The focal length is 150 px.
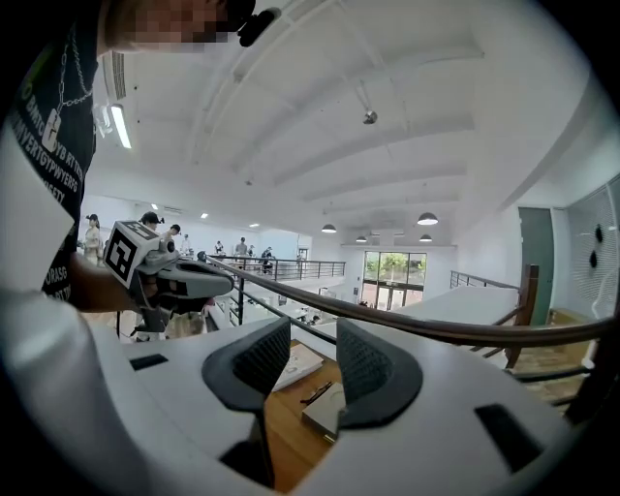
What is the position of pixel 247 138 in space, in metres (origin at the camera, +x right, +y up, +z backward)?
(-1.480, 2.557, -2.794)

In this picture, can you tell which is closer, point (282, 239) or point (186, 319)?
point (186, 319)

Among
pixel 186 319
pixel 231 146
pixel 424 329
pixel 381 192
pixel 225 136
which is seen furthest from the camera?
pixel 381 192

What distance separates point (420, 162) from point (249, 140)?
4.37m

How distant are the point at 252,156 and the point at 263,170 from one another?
3.667 feet

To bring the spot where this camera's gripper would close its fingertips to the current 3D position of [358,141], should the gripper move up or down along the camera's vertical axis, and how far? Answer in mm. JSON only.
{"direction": "up", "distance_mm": 2498}

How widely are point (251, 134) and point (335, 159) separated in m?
2.15

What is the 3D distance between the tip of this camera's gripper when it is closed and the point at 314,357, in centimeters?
68.1

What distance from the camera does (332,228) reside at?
5305 mm

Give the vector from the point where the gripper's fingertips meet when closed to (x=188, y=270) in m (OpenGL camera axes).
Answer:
(-0.171, 0.019, -0.068)

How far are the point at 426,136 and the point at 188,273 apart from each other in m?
4.02

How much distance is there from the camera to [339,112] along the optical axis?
84.08 inches

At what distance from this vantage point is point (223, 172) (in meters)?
4.17

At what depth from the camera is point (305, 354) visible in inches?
24.52

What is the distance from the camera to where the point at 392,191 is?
460.7 cm

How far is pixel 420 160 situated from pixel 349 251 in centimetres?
512.9

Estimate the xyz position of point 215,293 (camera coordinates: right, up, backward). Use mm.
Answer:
(-133, -64, -178)

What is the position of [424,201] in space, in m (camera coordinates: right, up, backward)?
(4.128, 1.643, -4.389)

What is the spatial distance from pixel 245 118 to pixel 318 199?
3.93m

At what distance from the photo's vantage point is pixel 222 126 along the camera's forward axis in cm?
230.3

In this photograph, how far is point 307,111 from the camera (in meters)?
2.00

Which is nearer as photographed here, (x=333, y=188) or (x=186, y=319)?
(x=186, y=319)

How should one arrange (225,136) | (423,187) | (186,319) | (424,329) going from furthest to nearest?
1. (423,187)
2. (225,136)
3. (186,319)
4. (424,329)

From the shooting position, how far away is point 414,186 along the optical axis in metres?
4.03

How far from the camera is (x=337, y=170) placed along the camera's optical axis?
164.37 inches

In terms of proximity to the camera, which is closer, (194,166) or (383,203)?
(194,166)

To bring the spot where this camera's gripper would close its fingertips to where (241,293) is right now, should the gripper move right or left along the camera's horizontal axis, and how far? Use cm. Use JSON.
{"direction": "left", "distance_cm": 84.0}
